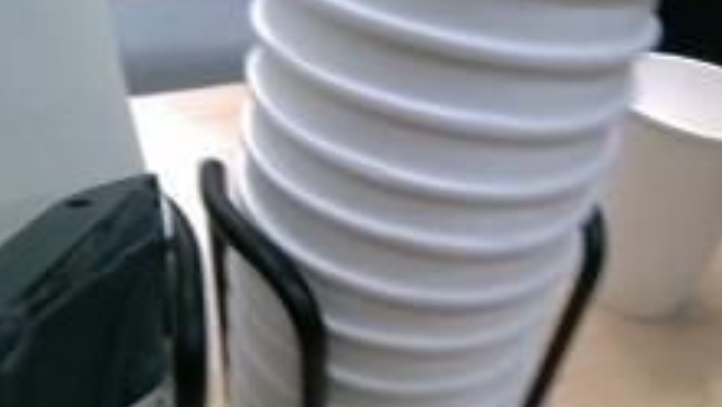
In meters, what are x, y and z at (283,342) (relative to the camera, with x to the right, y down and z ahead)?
(-0.018, 0.033, 0.170)

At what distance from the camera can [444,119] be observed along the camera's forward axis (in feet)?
0.42

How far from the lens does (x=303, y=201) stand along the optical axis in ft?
0.48

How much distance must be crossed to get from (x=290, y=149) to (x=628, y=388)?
8.73 inches

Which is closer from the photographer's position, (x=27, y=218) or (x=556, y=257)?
(x=27, y=218)

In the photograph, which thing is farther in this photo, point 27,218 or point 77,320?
point 27,218

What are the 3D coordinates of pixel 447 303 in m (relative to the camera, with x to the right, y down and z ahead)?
(0.019, 0.021, 0.150)

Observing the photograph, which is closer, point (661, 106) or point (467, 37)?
point (467, 37)

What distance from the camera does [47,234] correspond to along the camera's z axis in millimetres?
81

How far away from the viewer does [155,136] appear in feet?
1.47

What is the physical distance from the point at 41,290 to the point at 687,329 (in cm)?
33.0

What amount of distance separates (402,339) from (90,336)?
88 mm

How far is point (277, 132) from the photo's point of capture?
0.15 m

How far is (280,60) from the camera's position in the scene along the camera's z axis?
0.462 feet

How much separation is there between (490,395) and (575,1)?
0.10 meters

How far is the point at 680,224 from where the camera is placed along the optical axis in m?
0.30

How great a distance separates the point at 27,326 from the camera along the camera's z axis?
0.07 meters
